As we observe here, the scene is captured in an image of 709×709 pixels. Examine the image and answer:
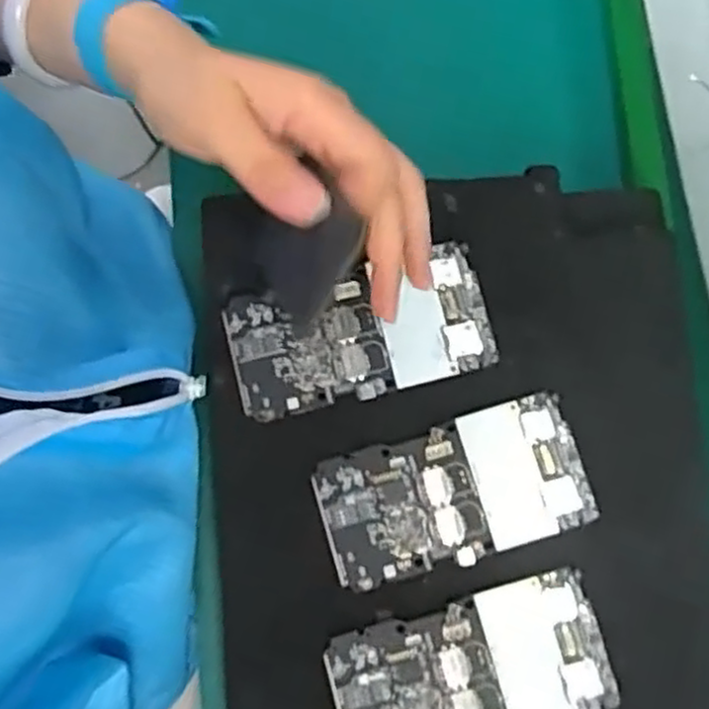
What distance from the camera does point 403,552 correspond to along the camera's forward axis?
0.363 metres

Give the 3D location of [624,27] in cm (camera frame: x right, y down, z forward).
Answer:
(16.7, -20.2, 44.6)

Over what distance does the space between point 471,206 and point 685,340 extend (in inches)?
5.36

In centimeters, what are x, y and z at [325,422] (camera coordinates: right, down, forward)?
(-1.4, 3.4, 36.9)

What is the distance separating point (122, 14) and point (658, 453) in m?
0.332

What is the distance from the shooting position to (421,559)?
362 millimetres

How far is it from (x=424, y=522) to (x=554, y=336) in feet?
0.375

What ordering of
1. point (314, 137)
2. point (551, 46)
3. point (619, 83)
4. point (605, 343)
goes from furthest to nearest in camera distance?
1. point (551, 46)
2. point (619, 83)
3. point (605, 343)
4. point (314, 137)

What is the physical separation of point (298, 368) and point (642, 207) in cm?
20.3

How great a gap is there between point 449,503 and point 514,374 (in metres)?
0.072

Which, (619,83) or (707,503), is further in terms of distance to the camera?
(619,83)

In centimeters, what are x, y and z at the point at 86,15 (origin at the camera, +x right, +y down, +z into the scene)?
(-11.6, -14.7, 31.2)

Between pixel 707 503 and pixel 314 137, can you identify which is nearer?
pixel 314 137

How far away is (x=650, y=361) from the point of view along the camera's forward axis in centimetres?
38.6

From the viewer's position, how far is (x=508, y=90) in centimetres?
53.4

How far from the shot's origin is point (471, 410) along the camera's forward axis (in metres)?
0.370

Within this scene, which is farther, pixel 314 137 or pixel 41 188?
pixel 41 188

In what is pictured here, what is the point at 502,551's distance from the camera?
0.363 meters

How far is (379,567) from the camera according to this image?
362 mm

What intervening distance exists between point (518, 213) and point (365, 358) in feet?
0.366

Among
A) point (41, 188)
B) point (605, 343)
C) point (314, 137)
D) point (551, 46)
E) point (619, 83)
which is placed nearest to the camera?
point (314, 137)

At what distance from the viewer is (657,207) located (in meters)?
0.392

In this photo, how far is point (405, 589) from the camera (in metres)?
0.362
